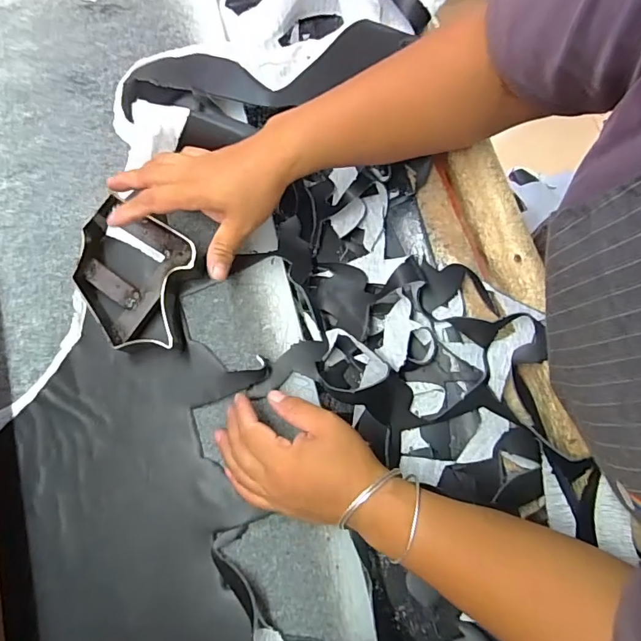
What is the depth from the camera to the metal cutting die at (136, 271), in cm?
43.1
